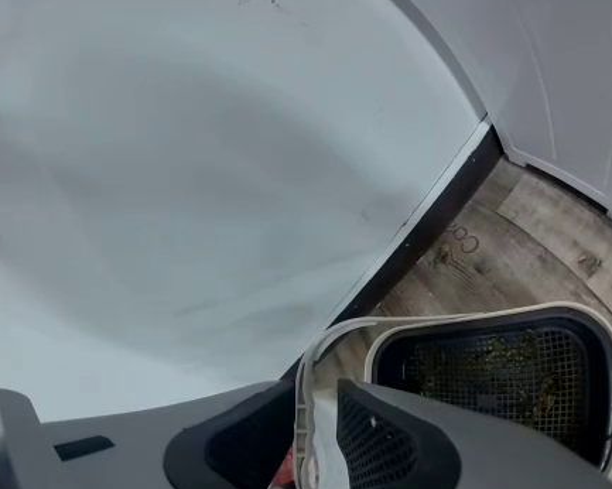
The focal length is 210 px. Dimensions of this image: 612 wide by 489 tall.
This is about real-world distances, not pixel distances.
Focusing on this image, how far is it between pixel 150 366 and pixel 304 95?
56.9cm

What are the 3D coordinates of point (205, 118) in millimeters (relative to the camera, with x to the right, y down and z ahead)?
(-102, -133, 200)

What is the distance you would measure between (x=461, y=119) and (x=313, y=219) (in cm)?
28.4

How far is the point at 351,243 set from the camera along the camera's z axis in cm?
35.7

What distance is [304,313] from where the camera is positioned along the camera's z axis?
42.5 cm

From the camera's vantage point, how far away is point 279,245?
315 millimetres

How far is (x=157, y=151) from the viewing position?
0.200 metres

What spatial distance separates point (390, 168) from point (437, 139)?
0.092 m

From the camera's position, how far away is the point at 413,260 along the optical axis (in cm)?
42.3

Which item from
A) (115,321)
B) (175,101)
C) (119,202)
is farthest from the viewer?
(115,321)

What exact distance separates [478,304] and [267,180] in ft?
1.306

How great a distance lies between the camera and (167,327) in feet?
1.077

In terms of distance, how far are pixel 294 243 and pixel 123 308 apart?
0.302 metres

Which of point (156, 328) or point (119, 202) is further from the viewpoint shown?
point (156, 328)

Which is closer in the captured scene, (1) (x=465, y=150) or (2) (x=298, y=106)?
(2) (x=298, y=106)

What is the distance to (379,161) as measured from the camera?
285mm

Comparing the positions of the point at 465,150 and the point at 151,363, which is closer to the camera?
the point at 465,150

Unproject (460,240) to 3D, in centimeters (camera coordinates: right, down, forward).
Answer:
(29.9, -1.6, 36.6)

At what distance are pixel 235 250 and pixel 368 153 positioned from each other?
0.225 m

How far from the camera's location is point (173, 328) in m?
0.334

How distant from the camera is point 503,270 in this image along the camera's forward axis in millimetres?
289

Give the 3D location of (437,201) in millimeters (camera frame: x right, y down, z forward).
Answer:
(230, -82, 345)

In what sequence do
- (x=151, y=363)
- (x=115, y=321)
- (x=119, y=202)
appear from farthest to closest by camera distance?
(x=151, y=363)
(x=115, y=321)
(x=119, y=202)
